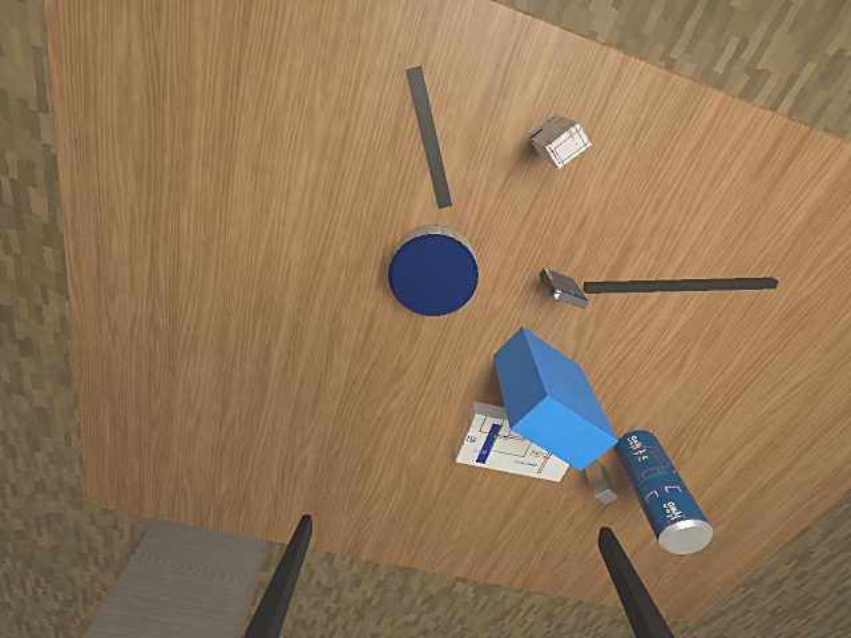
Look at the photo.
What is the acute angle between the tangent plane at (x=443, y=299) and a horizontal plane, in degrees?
Around 0 deg
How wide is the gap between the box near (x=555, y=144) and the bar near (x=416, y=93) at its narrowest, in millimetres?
Around 76 mm
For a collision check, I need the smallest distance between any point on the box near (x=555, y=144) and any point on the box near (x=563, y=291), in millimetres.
Around 109 mm
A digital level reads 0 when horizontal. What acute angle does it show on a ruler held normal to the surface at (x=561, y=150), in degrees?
Around 90 deg
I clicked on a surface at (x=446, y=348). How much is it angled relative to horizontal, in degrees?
Around 0 deg
